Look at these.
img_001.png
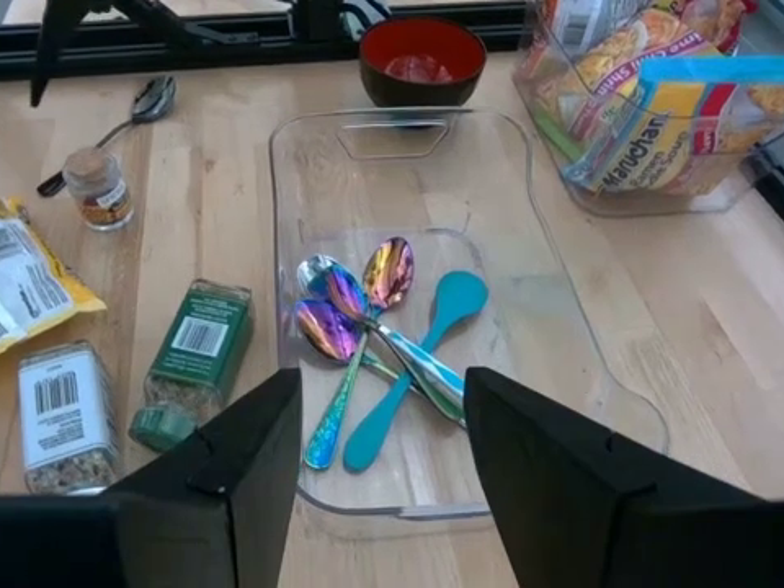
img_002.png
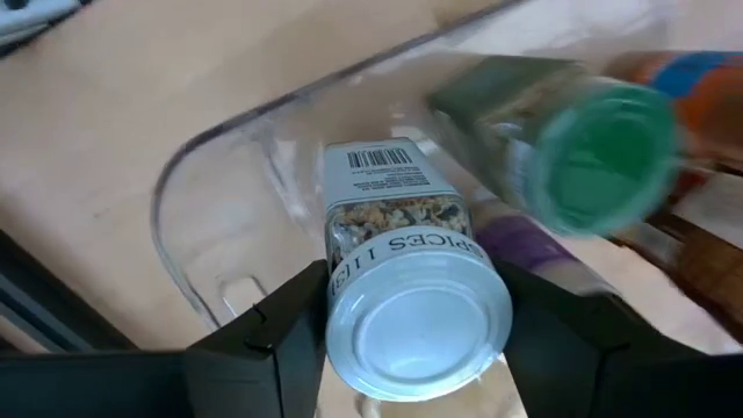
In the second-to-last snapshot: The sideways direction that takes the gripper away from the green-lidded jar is right.
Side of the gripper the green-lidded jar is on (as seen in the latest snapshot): right
